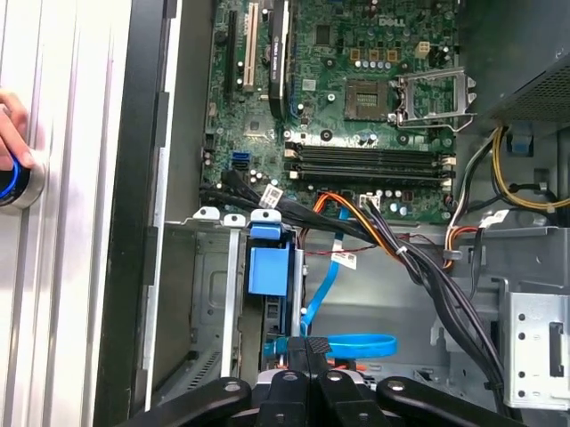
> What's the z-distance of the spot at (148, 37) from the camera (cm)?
19.4 cm
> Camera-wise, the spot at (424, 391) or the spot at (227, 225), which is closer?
the spot at (424, 391)
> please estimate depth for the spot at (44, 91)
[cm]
38.0 cm
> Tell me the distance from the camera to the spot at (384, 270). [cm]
35.4 cm
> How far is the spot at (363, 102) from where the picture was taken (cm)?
34.8 cm
